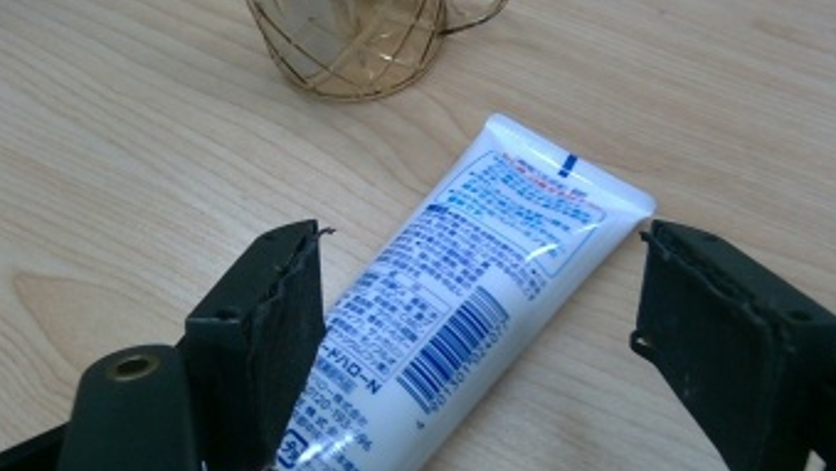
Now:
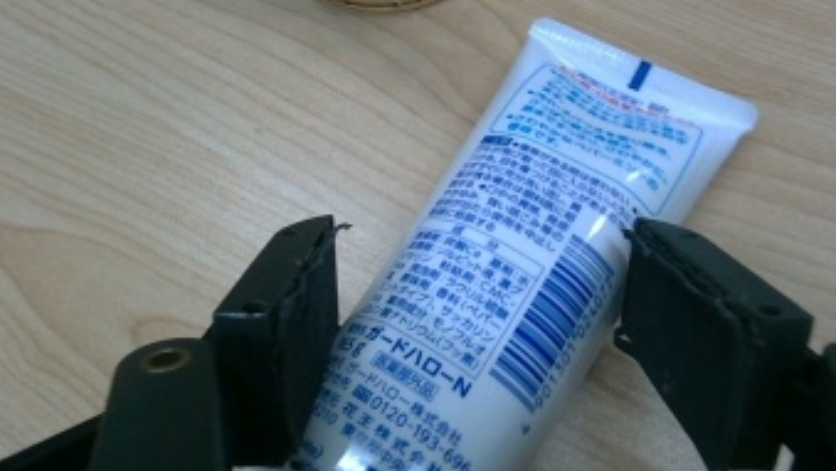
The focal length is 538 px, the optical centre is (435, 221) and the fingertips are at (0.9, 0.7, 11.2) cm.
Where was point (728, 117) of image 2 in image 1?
[633, 204]
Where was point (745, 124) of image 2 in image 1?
[646, 212]
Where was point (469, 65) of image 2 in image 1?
[417, 145]
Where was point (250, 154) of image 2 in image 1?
[236, 216]
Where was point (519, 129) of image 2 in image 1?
[455, 202]
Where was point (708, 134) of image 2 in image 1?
[610, 217]
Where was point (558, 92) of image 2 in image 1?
[495, 175]
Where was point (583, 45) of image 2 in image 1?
[526, 139]
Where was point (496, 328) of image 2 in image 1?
[406, 347]
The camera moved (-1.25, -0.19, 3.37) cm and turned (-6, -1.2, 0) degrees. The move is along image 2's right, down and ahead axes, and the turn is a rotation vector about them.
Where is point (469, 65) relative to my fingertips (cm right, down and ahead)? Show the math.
In image 1: (417, 145)
Lens distortion: small
Corrected for the turn = (417, 145) rotated by (6, 1.2, 0) degrees = (428, 87)
Parallax in x = 428 - 469 = -41 px
Pixels from centre = 428 - 435 = -7 px
Depth = (focal length · move right - pixels from centre · move ahead) / parallax = (538 · (-1.25) - (-7) · 3.37) / (-41) = (-672.5 - (-23.59)) / (-41) = -648.91 / (-41) = 15.8 cm
Right of the camera = (x - centre x) · depth / focal length = (469 - 435) · 15.8 / 538 = 1.0 cm
Down from the camera = (y - centre y) · depth / focal length = (65 - 221) · 15.8 / 538 = -4.6 cm
From the fingertips = (right, down, depth) - fingertips = (1.0, -4.6, 15.8) - (0.9, 0.7, 11.2) = (0.1, -5.3, 4.6) cm
Is that point where the fingertips would close? no
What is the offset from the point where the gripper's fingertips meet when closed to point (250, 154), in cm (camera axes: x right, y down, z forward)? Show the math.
In image 1: (236, 216)
Lens distortion: small
Corrected for the turn = (236, 216) rotated by (6, 1.2, 0) degrees = (247, 160)
Parallax in y = 160 - 154 = 6 px, too small to triangulate
Depth by eye ≈ 14.7 cm
Right of the camera = (x - centre x) · depth / focal length = (250 - 435) · 14.7 / 538 = -5.1 cm
Down from the camera = (y - centre y) · depth / focal length = (154 - 221) · 14.7 / 538 = -1.8 cm
From the fingertips = (right, down, depth) - fingertips = (-5.1, -1.8, 14.7) - (0.9, 0.7, 11.2) = (-6.0, -2.5, 3.5) cm
Is that point where the fingertips would close? no
